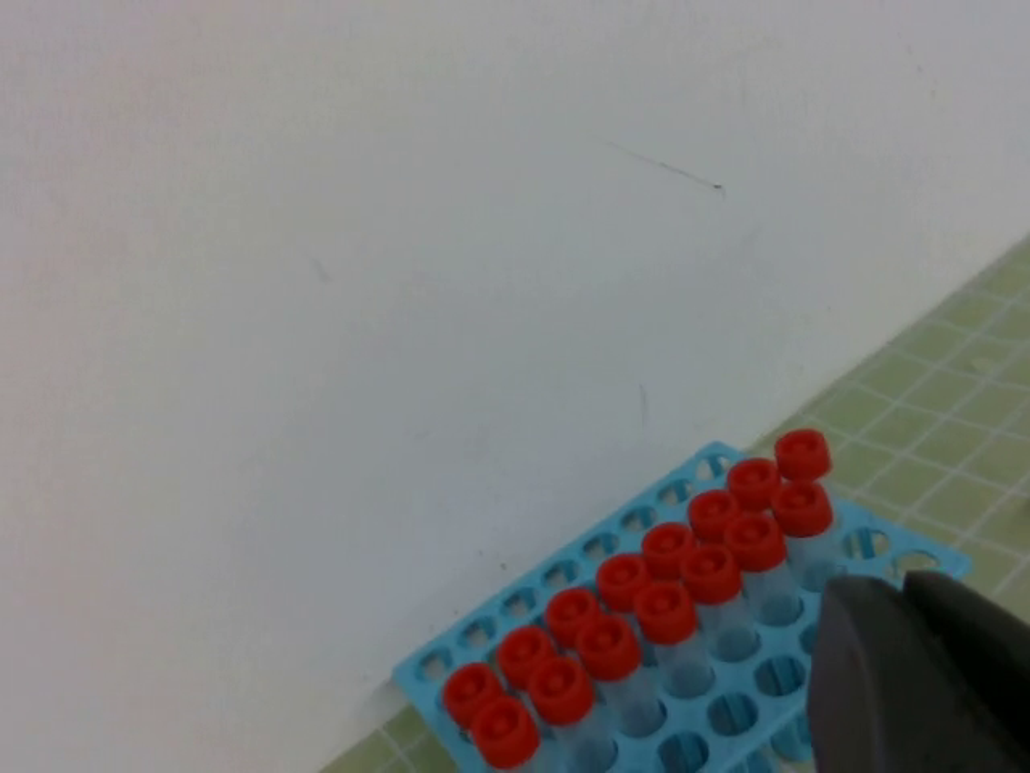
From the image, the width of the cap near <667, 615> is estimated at three centimetres.
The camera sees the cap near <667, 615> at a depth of forty-seven centimetres.
